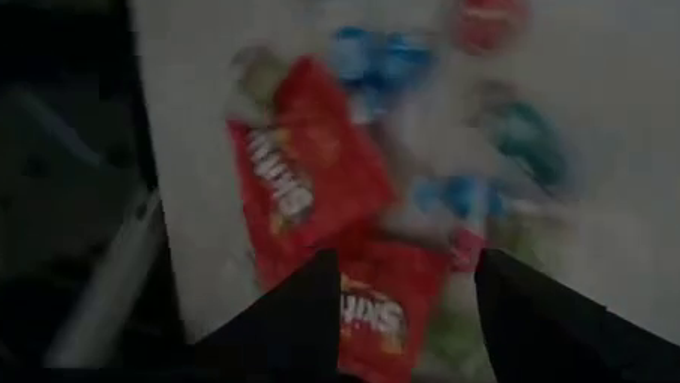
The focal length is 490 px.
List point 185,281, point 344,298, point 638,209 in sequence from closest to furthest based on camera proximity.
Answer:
point 638,209
point 344,298
point 185,281

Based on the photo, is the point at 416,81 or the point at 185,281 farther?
the point at 185,281

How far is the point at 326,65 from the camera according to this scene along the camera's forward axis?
0.713 ft

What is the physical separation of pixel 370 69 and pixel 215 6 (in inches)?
3.94

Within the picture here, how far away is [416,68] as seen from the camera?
21.2 centimetres

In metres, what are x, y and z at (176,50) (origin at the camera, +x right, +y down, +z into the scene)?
(-0.090, -0.078, 0.273)

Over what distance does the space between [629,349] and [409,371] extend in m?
0.183

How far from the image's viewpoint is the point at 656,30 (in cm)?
17.8

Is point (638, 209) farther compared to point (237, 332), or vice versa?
point (638, 209)

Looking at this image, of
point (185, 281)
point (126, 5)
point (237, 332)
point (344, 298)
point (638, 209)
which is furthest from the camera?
point (185, 281)

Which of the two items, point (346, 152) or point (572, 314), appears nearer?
point (572, 314)

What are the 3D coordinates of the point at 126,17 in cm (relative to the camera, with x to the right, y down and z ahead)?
(-12.1, -9.9, 28.2)

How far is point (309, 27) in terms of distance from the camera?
0.747 ft

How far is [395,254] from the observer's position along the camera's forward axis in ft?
0.755

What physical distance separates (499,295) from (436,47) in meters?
0.141

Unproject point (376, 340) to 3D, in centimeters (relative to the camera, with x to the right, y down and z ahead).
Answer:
(1.8, 7.2, 23.6)

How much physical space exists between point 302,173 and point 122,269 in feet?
0.500

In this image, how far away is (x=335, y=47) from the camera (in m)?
0.212

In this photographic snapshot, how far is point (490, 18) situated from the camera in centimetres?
19.4

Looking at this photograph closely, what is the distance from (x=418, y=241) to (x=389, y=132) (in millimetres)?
53

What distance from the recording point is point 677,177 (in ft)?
0.613

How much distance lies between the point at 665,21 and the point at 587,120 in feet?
0.149

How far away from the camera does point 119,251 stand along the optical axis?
0.312 meters
